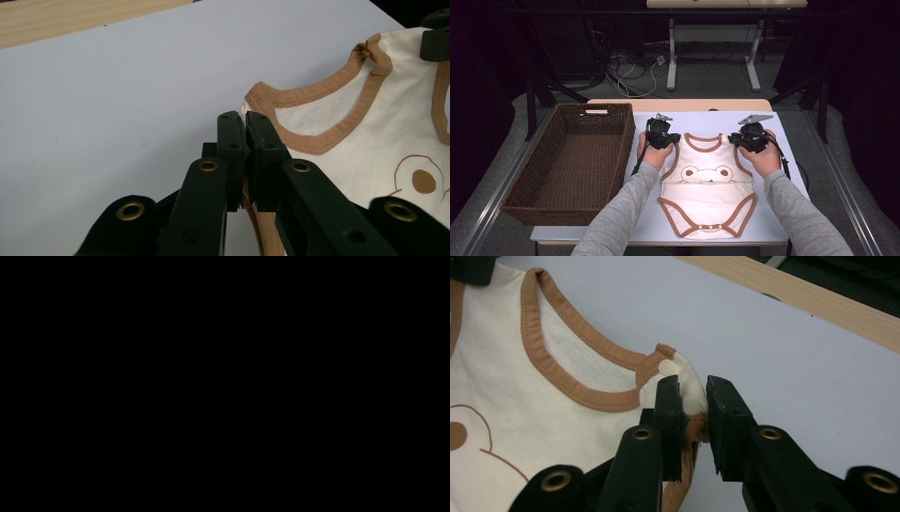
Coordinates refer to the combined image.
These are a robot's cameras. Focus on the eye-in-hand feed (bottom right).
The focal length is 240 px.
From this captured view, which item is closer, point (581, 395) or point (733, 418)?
point (733, 418)

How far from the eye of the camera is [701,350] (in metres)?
0.24

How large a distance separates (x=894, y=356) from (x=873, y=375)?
0.126 ft

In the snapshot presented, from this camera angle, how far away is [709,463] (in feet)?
0.60

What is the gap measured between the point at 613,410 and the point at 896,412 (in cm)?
23.9

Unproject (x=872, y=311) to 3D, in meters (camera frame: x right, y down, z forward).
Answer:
(0.254, -0.093, 0.312)

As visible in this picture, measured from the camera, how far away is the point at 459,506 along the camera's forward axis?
160 mm

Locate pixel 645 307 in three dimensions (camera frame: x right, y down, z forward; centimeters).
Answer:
(-3.3, -8.5, 26.8)

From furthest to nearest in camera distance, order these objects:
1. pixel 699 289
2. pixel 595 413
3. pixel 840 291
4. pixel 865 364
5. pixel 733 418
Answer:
pixel 840 291, pixel 699 289, pixel 865 364, pixel 595 413, pixel 733 418

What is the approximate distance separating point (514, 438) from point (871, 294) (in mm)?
1698

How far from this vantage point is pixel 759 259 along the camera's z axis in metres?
1.41

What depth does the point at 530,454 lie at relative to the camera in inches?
6.57

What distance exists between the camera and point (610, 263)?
1.013ft

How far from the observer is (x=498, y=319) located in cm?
17.8

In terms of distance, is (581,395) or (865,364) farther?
(865,364)

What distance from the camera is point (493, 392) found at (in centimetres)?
17.7

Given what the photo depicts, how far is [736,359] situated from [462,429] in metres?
0.23

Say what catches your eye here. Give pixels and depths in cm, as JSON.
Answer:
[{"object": "white snap button", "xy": [693, 406], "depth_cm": 9.7}]
